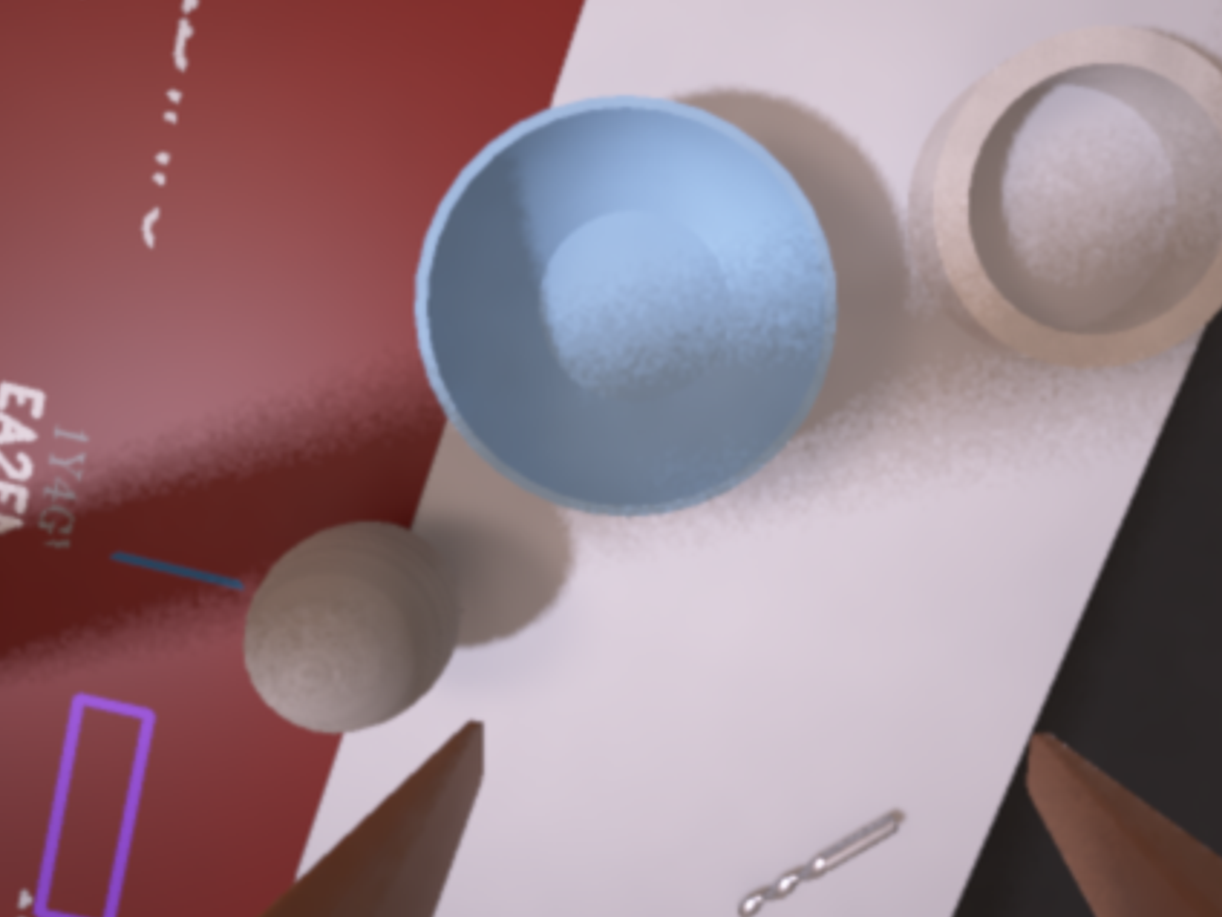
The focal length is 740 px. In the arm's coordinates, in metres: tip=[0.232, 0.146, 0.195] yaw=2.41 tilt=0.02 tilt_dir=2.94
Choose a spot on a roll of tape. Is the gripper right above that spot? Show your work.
Roll of tape: at (1200, 168)
Spot straight below the gripper: (710, 472)
Offset right in the image ~ 0.143 m
Offset up in the image ~ 0.098 m
Image right, in the arm's axes = (cos(yaw), sin(yaw)) = (cos(2.41), sin(2.41)) = (-0.744, 0.668)
Image up, in the arm's axes = (-sin(yaw), cos(yaw)) = (-0.668, -0.744)
Move = offset right * image right + offset up * image up = 0.143 * (-0.744, 0.668) + 0.098 * (-0.668, -0.744) = (-0.172, 0.023) m
New position = tip + move = (0.232, 0.146) + (-0.172, 0.023) = (0.060, 0.169) m
Length of the move = sqrt((-0.172)**2 + 0.023**2) = 0.174 m
Lined up (within 0.02 m)? 0.174 >= 0.02, so no
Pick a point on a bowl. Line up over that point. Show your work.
Bowl: at (626, 307)
Spot straight below the gripper: (710, 472)
Offset right in the image ~ -0.028 m
Offset up in the image ~ 0.053 m
Image right, in the arm's axes = (cos(yaw), sin(yaw)) = (cos(2.41), sin(2.41)) = (-0.744, 0.668)
Image up, in the arm's axes = (-sin(yaw), cos(yaw)) = (-0.668, -0.744)
Move = offset right * image right + offset up * image up = -0.028 * (-0.744, 0.668) + 0.053 * (-0.668, -0.744) = (-0.015, -0.058) m
New position = tip + move = (0.232, 0.146) + (-0.015, -0.058) = (0.217, 0.088) m
Length of the move = sqrt((-0.015)**2 + (-0.058)**2) = 0.060 m
Lined up before the move (within 0.02 m)? 0.060 >= 0.02, so no
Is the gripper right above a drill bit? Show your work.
Drill bit: at (822, 863)
Spot straight below the gripper: (710, 472)
Offset right in the image ~ 0.041 m
Offset up in the image ~ -0.135 m
Image right, in the arm's axes = (cos(yaw), sin(yaw)) = (cos(2.41), sin(2.41)) = (-0.744, 0.668)
Image up, in the arm's axes = (-sin(yaw), cos(yaw)) = (-0.668, -0.744)
Move = offset right * image right + offset up * image up = 0.041 * (-0.744, 0.668) + (-0.135) * (-0.668, -0.744) = (0.060, 0.128) m
New position = tip + move = (0.232, 0.146) + (0.060, 0.128) = (0.292, 0.274) m
Length of the move = sqrt(0.060**2 + 0.128**2) = 0.141 m
Lined up (within 0.02 m)? 0.141 >= 0.02, so no
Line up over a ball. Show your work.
Ball: at (353, 627)
Spot straight below the gripper: (710, 472)
Offset right in the image ~ -0.093 m
Offset up in the image ~ -0.028 m
Image right, in the arm's axes = (cos(yaw), sin(yaw)) = (cos(2.41), sin(2.41)) = (-0.744, 0.668)
Image up, in the arm's axes = (-sin(yaw), cos(yaw)) = (-0.668, -0.744)
Move = offset right * image right + offset up * image up = -0.093 * (-0.744, 0.668) + (-0.028) * (-0.668, -0.744) = (0.088, -0.041) m
New position = tip + move = (0.232, 0.146) + (0.088, -0.041) = (0.320, 0.105) m
Length of the move = sqrt(0.088**2 + (-0.041)**2) = 0.097 m
Lined up before the move (within 0.02 m)? 0.097 >= 0.02, so no
